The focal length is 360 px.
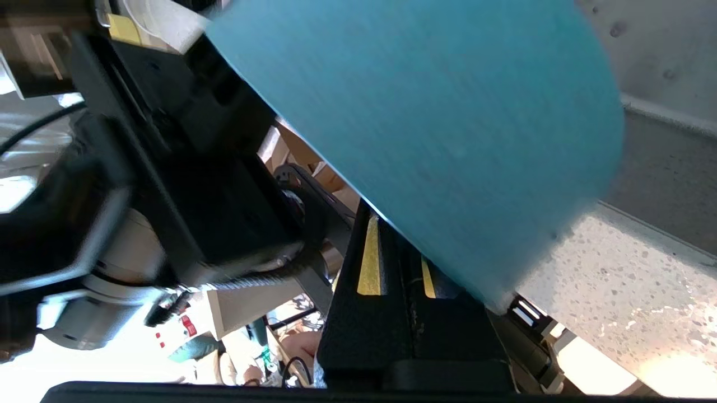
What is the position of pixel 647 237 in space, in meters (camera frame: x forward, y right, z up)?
(0.221, 0.178, -0.022)

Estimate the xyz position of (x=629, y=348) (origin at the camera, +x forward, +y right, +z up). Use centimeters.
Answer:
(25.1, 19.0, -10.4)

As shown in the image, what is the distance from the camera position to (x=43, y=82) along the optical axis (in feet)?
3.259

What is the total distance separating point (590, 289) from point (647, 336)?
0.042 metres

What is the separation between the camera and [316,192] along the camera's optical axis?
54.9 cm

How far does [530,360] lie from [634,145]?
11.13 inches

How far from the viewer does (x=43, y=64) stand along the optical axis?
983 millimetres

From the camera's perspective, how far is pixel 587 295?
0.856 feet

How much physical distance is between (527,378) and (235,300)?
4.775ft

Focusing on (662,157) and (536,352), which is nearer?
(662,157)

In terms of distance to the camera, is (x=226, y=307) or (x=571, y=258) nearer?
(x=571, y=258)

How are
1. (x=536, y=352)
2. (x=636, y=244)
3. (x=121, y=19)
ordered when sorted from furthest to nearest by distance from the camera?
(x=121, y=19)
(x=536, y=352)
(x=636, y=244)

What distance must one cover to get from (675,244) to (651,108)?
21.6 centimetres

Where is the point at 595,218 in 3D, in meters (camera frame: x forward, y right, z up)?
(0.239, 0.157, -0.011)

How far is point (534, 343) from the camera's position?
48.5 centimetres

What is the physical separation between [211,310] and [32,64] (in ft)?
3.398

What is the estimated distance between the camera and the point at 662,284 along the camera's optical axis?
22.2 cm

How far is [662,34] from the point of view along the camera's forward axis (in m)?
0.342

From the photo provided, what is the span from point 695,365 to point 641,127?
8.86 inches

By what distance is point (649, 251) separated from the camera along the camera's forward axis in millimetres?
222

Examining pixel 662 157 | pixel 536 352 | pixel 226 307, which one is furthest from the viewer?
pixel 226 307

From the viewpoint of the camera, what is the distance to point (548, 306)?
0.286 m
